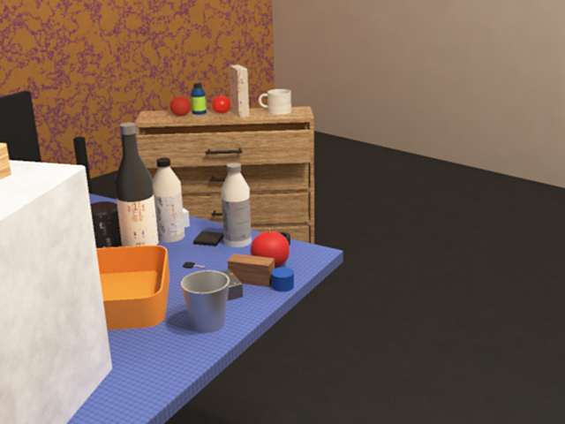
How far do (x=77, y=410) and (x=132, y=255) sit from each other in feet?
1.459

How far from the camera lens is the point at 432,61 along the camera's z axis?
411.5 centimetres

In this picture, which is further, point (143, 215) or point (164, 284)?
point (143, 215)

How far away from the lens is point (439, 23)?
13.162 feet

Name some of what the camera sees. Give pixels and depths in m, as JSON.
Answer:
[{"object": "bottle", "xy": [236, 208], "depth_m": 1.545}]

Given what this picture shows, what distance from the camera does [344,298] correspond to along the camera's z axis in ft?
9.051

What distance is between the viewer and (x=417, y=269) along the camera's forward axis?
2963 mm

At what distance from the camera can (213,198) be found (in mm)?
2671

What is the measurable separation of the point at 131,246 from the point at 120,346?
281 mm

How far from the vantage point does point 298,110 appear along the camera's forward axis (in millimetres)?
2677

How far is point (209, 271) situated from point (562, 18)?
292.1 centimetres

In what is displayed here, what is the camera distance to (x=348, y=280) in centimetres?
289.1

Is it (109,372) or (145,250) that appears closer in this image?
(109,372)

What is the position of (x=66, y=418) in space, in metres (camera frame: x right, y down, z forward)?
(-0.315, 0.301, 1.040)

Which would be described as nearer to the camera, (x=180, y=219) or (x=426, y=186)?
(x=180, y=219)

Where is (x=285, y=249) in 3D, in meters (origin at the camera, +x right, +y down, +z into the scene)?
(0.006, 0.077, 1.453)

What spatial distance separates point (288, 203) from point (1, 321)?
1.862m

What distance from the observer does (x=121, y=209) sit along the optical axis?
1455 millimetres
